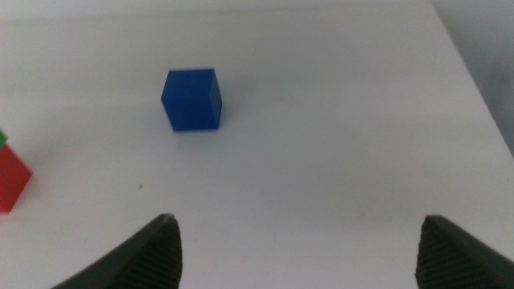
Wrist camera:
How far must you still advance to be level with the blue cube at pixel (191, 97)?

290 mm

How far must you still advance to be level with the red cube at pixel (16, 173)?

235 mm

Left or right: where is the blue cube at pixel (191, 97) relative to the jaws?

left

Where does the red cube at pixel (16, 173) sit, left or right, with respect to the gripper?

left

